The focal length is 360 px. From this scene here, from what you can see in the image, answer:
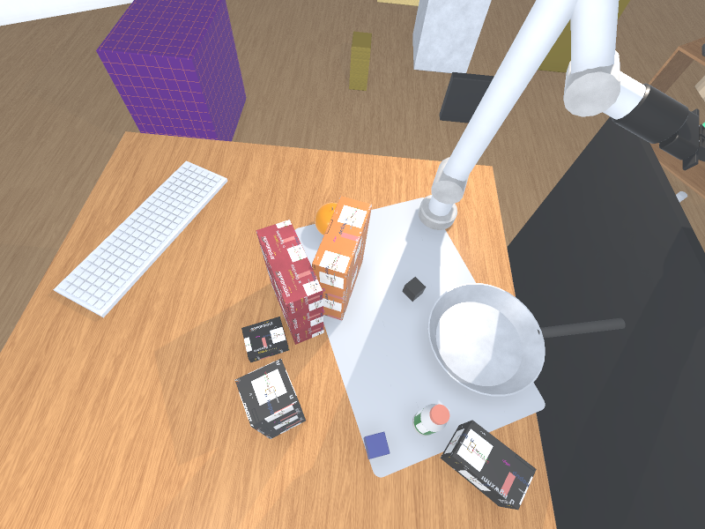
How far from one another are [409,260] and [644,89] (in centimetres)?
51.4

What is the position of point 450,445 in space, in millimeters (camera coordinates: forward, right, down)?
(651, 176, 325)

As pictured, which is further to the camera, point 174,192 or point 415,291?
point 174,192

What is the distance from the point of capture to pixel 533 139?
2.282m

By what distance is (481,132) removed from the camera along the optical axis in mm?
679

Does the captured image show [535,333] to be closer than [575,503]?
Yes

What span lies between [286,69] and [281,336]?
2.323 metres

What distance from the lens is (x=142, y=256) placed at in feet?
2.681

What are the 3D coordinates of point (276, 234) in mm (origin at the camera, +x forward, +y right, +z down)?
(643, -135, -52)

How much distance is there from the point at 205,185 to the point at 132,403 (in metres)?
0.527

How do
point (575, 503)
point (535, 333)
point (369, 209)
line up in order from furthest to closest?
point (575, 503) → point (535, 333) → point (369, 209)

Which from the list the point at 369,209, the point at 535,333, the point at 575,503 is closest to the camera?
the point at 369,209

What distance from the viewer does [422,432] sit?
65.5cm

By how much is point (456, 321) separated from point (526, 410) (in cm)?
21.5

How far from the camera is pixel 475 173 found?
3.398ft

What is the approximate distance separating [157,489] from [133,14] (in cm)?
197.8

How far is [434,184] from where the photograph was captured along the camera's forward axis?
2.657 feet

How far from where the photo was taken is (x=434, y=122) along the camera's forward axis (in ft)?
7.559

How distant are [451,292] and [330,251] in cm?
31.7

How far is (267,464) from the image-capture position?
0.643m

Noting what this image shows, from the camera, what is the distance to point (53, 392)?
68.0 centimetres

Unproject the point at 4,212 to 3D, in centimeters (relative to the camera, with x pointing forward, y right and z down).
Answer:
(177.3, -169.8, -25.6)
